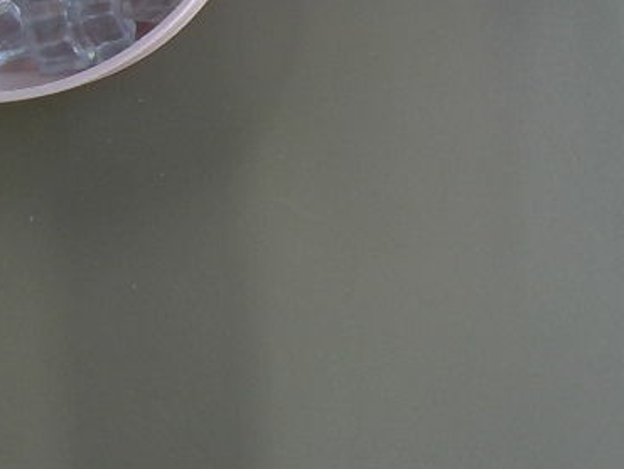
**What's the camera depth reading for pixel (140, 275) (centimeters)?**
37.9 cm.

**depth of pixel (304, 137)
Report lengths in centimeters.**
36.6 cm.

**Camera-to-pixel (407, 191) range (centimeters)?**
36.4 cm.

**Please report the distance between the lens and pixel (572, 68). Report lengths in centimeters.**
35.2 cm.

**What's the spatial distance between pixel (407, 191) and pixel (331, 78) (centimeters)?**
6.4 cm.

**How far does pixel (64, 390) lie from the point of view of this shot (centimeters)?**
38.7 cm.

